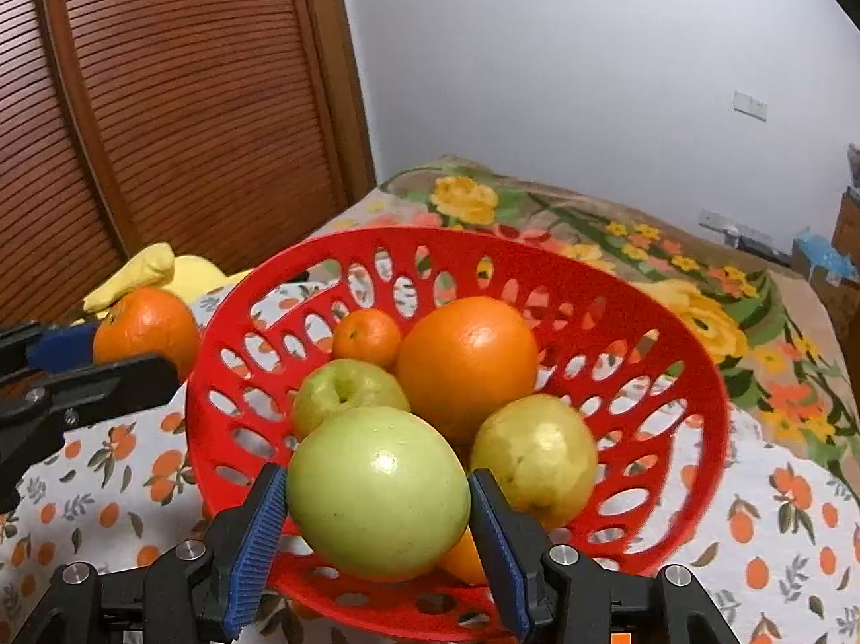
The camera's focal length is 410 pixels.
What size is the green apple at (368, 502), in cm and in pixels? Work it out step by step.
True size ≈ 4.7 cm
Opposite edges: (316, 553), (440, 434)
Size in the image = √((440 − 316)² + (553 − 434)²) = 172 px
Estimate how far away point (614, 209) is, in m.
1.00
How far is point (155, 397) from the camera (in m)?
0.12
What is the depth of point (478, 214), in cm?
104.4
